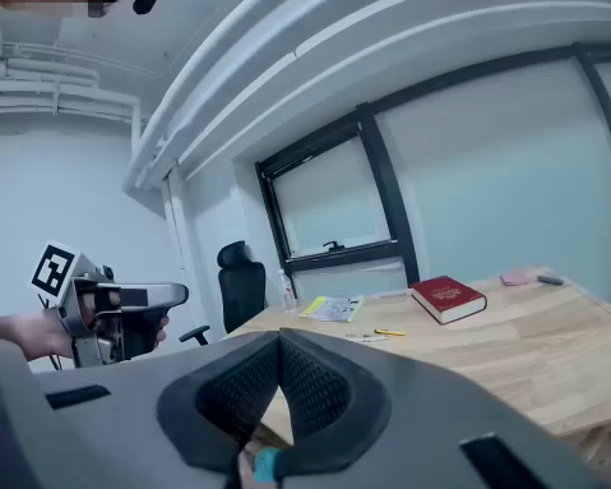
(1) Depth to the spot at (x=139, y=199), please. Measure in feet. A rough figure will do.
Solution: ~5 ft
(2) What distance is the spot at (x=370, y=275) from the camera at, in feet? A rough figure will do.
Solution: ~4 ft
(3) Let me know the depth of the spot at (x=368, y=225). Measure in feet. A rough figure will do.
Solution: ~4 ft
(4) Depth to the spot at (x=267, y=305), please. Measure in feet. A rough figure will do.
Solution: ~4 ft
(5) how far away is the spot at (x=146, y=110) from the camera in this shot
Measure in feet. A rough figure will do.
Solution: ~4 ft
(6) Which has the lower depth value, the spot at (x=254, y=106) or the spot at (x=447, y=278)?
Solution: the spot at (x=447, y=278)
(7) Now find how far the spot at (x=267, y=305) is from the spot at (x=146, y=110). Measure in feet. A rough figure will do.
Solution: ~7 ft
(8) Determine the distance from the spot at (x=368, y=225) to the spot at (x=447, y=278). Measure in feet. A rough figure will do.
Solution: ~2 ft
